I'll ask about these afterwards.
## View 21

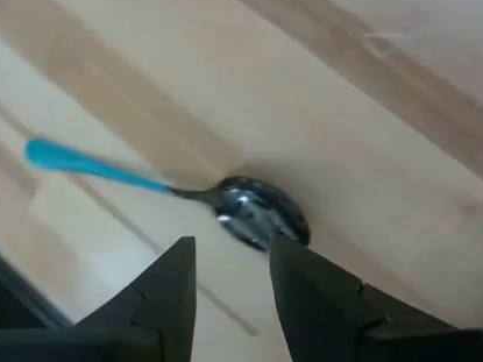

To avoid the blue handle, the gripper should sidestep right.
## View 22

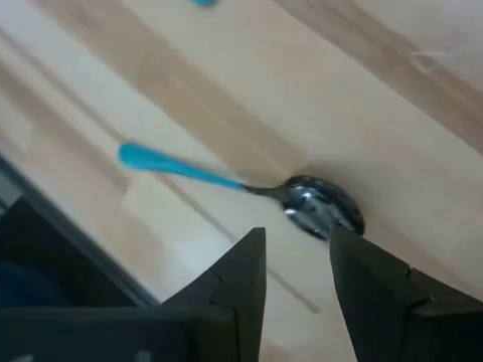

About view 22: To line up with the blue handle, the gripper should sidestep left.
